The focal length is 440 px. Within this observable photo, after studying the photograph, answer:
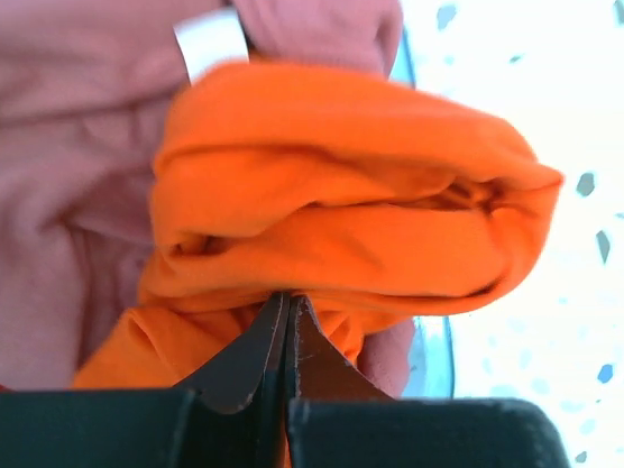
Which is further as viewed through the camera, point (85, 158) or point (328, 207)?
point (85, 158)

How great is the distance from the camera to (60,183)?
16.7 cm

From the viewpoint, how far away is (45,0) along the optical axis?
14.0 centimetres

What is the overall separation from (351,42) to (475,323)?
8.34 inches

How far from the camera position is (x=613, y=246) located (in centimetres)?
29.8

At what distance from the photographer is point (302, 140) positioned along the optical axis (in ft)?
0.424

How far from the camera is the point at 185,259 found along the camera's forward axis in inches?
5.48

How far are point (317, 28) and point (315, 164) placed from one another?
6.3 centimetres

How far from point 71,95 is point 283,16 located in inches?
3.30

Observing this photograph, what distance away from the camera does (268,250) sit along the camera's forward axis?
137 millimetres

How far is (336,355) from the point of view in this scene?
0.092 metres

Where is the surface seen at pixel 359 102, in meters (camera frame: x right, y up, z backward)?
(0.015, 0.040, -0.132)

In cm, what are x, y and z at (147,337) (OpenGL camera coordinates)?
(-5.5, -3.4, -14.6)

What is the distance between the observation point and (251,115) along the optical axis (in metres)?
0.130

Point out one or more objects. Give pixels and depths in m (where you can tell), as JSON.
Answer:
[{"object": "white label", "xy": [209, 37], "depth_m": 0.165}, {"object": "bright orange t-shirt", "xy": [341, 180], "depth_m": 0.133}, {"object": "clear bluish bin", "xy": [439, 349]}]

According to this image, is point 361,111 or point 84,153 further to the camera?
point 84,153

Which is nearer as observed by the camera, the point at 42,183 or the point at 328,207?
the point at 328,207
